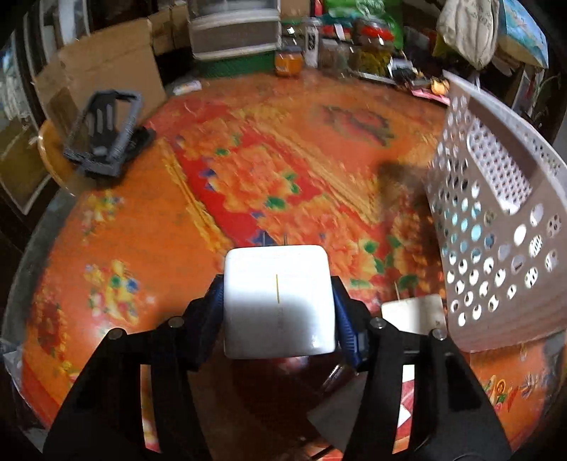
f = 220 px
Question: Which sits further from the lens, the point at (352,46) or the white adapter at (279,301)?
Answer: The point at (352,46).

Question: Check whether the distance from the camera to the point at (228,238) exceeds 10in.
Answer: No.

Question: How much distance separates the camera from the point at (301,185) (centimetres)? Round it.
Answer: Roughly 20cm.

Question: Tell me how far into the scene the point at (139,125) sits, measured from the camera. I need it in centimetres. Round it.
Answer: Roughly 32cm.

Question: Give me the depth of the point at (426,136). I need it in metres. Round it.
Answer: Roughly 0.27m.

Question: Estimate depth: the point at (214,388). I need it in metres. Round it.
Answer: Roughly 0.10m.

